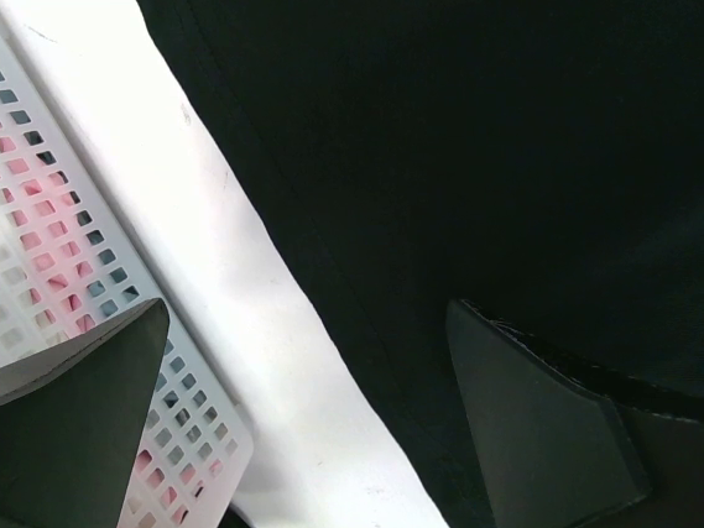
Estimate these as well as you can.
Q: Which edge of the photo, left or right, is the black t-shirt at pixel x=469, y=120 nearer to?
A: right
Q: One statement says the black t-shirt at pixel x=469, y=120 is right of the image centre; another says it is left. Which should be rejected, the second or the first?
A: the second
